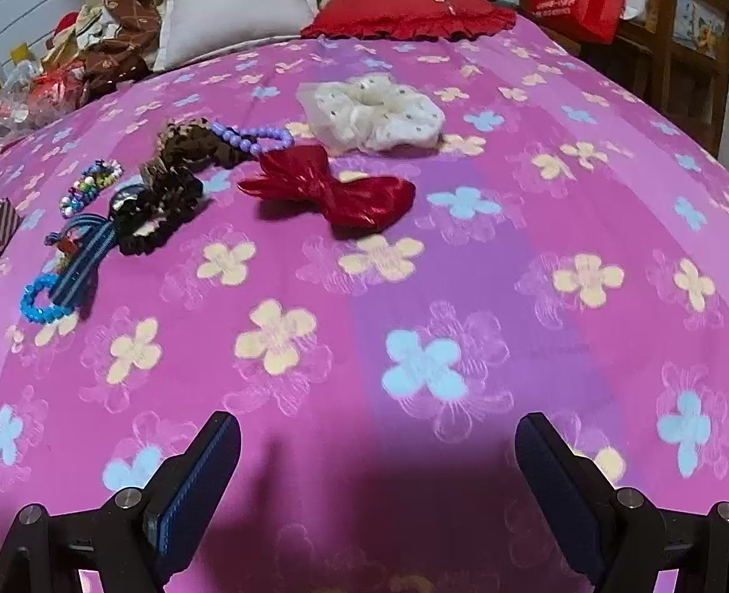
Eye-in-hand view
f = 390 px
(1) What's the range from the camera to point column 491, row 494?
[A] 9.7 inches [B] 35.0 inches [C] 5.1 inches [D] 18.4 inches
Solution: [C]
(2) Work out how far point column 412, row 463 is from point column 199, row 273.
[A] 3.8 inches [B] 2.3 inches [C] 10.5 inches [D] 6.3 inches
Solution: [D]
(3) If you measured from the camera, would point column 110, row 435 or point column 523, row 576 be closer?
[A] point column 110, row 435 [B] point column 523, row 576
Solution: [B]
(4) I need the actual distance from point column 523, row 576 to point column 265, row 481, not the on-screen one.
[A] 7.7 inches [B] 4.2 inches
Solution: [B]
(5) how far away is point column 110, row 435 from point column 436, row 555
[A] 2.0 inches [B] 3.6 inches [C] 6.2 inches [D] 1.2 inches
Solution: [C]
